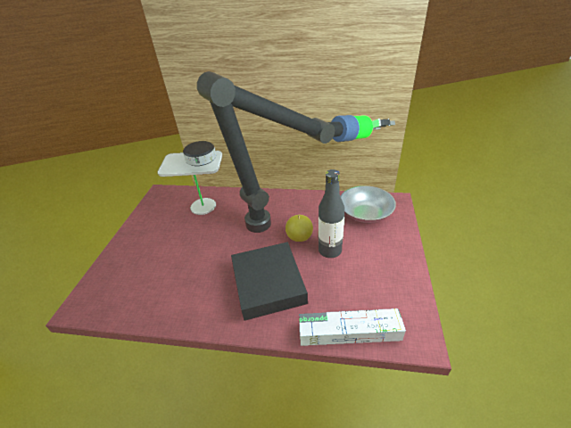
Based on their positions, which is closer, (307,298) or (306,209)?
(307,298)

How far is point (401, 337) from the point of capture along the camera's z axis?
0.644 meters

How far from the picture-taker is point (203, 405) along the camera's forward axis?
139.2cm

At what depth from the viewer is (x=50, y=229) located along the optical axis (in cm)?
234.0

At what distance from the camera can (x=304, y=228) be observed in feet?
2.745

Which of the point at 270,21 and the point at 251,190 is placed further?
the point at 270,21

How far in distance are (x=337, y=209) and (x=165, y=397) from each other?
1.225 metres

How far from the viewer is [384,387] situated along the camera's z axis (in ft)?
4.598

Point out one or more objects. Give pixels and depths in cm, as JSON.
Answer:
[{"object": "bottle", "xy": [331, 218], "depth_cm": 74.3}, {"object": "box", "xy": [351, 327], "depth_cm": 64.0}, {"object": "bowl", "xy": [368, 203], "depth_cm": 97.5}]

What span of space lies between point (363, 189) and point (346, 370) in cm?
90.1

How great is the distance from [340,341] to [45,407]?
4.883ft

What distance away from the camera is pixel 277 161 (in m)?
1.347

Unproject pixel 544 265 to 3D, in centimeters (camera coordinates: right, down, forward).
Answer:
(142.7, 28.2, 183.5)

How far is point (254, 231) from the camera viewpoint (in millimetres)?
908

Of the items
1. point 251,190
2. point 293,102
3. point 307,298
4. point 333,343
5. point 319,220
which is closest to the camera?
point 333,343

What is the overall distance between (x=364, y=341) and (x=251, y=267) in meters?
0.291

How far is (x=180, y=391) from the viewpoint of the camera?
143.9 cm

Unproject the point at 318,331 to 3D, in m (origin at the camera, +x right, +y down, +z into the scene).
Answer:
(0.062, 0.225, 0.639)
